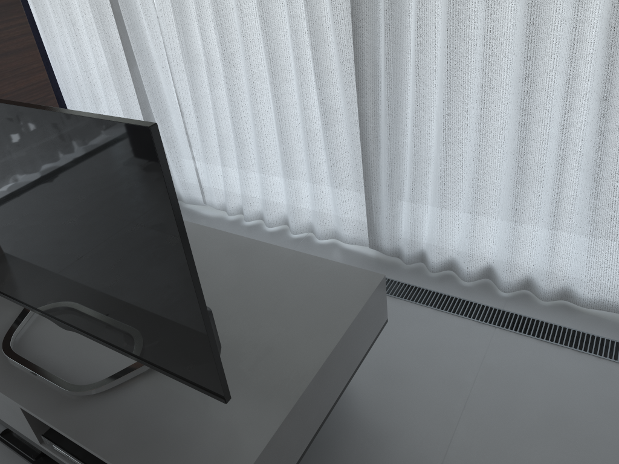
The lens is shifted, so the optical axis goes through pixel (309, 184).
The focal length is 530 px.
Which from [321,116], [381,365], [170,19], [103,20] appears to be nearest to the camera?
[381,365]

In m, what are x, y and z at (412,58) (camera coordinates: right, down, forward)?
(0.40, -0.48, 2.06)

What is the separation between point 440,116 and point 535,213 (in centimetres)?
54

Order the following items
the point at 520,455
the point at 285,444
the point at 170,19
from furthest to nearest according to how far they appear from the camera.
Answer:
the point at 170,19, the point at 520,455, the point at 285,444

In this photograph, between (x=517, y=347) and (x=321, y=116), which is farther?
(x=321, y=116)

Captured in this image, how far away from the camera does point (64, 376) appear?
1.49 meters

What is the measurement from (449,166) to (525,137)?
33 centimetres

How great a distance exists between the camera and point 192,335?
1.18m

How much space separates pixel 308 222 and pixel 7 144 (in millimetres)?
1776

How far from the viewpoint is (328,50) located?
2259mm

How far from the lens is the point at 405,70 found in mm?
2094

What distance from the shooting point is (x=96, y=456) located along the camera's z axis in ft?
4.18

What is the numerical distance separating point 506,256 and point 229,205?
153 cm

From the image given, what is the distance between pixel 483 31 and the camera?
6.05 ft

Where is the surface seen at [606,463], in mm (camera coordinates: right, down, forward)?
(897, 844, 1612)

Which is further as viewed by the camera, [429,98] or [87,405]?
[429,98]

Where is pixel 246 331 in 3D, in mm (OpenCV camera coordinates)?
(-183, 432, 1562)

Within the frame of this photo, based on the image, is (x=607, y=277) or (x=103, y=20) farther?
(x=103, y=20)

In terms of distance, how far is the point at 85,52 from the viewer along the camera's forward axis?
309 cm

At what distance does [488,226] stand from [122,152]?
1.68 meters

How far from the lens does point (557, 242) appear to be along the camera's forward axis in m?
2.07

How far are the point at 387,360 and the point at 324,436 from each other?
39 centimetres

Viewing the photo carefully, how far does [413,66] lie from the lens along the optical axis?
205cm
